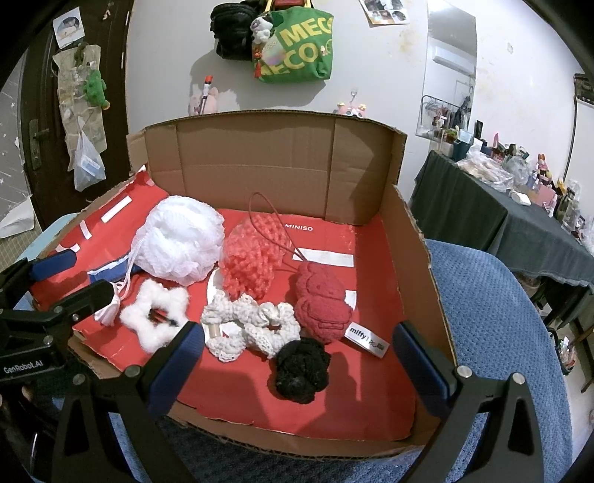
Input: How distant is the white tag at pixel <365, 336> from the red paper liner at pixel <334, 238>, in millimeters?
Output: Around 143 mm.
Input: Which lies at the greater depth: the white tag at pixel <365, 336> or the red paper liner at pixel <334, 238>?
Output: The red paper liner.
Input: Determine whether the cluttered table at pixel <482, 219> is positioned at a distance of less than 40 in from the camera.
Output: Yes.
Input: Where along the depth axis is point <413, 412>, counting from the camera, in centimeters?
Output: Around 10.7 cm.
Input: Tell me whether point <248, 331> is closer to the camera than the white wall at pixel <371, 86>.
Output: Yes.
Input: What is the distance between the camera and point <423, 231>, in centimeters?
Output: Around 100.0 cm.
